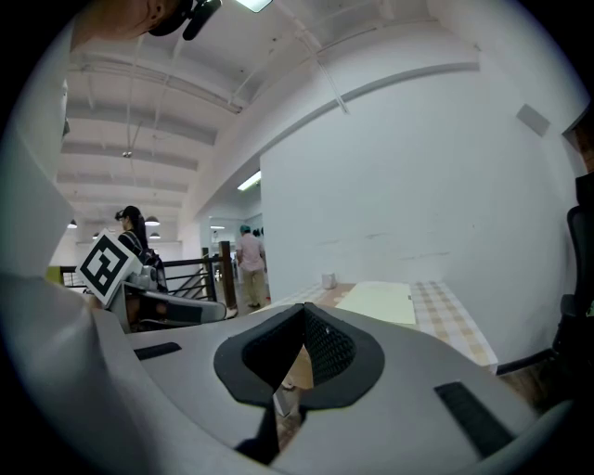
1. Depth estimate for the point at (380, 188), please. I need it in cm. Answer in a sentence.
Seen from the camera, the point at (380, 188) lies at a depth of 75.6 cm.
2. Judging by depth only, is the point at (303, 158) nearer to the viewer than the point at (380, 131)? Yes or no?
No
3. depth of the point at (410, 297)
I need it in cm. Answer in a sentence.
The distance from the camera to the point at (410, 297) comes out to 38.5 cm.
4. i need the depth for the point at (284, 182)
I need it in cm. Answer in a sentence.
Seen from the camera, the point at (284, 182) lies at a depth of 124.0 cm.
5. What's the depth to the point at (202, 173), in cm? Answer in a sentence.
The depth of the point at (202, 173) is 301.8 cm.
